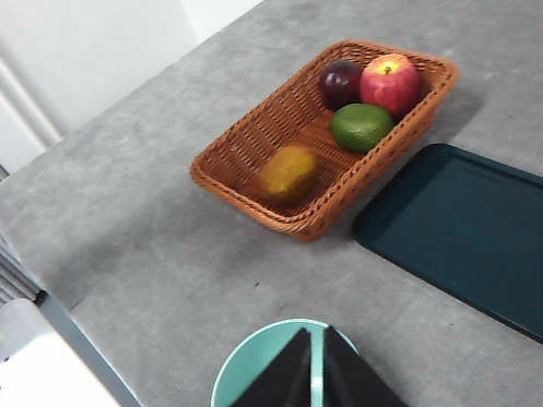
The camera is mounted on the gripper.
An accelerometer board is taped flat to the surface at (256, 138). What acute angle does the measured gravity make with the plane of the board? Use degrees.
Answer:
17
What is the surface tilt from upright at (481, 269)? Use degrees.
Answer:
89
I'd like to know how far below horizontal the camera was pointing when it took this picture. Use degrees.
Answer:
43
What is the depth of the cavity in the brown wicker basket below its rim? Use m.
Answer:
0.053
